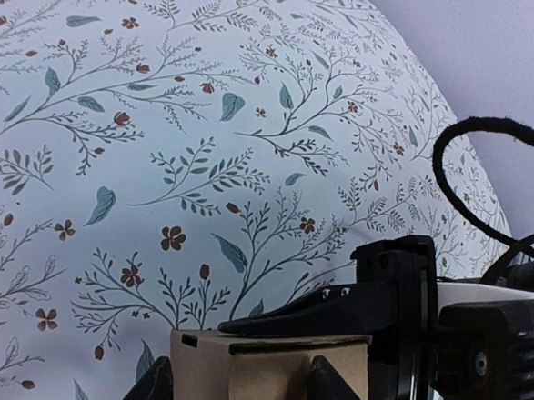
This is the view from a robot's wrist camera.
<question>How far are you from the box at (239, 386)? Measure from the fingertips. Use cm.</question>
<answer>0.9 centimetres</answer>
